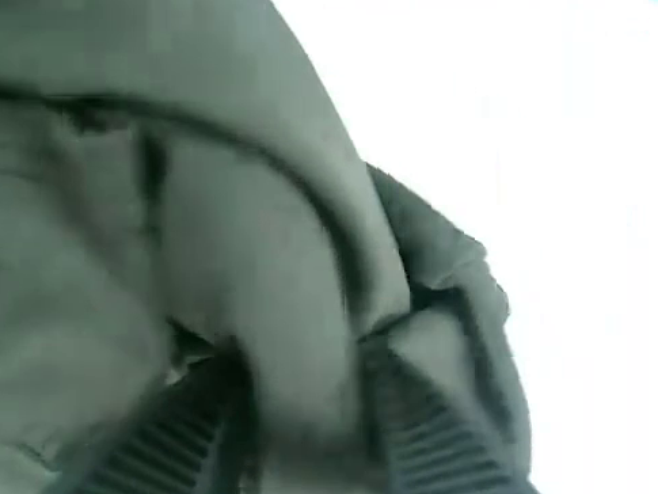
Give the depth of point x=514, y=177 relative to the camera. 6.2 in
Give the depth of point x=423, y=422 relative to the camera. 4.0 in
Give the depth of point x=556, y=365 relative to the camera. 7.0 in
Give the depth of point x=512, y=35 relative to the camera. 5.8 in
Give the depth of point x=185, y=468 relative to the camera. 3.6 in
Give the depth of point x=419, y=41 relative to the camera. 5.8 in
